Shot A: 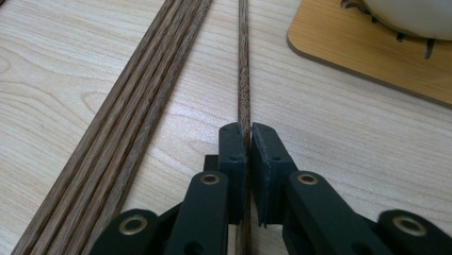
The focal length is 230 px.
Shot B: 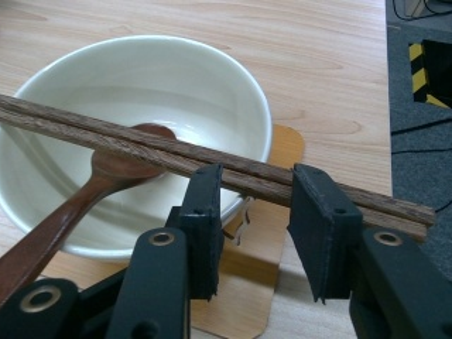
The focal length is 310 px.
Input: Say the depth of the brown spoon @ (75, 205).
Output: 0.116 meters.
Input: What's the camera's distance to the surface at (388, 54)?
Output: 1.187 meters.
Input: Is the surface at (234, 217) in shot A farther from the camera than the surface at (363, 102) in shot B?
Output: No.
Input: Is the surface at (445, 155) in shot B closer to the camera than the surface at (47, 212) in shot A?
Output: No.
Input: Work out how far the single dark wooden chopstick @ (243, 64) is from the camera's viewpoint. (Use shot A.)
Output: 0.130 meters.
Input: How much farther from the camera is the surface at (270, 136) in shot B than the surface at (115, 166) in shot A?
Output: 0.020 meters.
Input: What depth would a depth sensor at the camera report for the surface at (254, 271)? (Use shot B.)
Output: 0.168 meters.
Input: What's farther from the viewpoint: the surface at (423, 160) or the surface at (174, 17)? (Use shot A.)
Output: The surface at (174, 17).
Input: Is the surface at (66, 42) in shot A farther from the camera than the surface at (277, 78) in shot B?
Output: No.
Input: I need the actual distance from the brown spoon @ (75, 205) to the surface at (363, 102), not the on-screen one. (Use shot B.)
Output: 0.215 meters.
